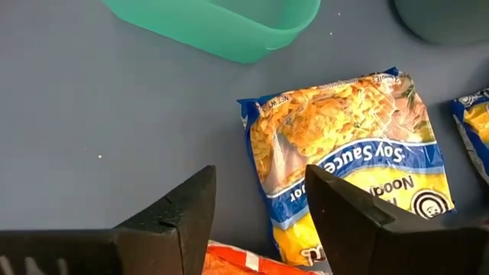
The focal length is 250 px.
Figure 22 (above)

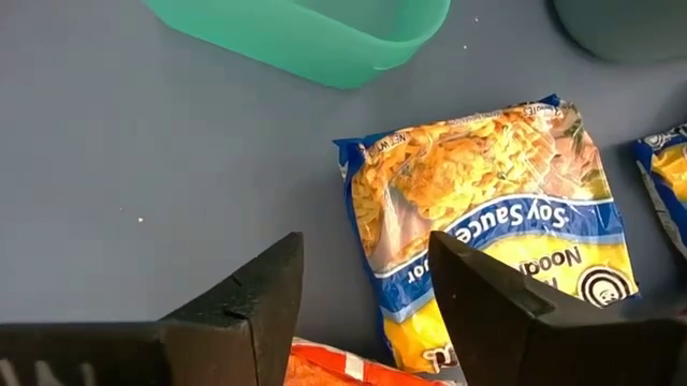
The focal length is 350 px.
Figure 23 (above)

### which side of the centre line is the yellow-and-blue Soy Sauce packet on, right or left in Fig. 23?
right

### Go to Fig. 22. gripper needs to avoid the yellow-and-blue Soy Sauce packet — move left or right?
left

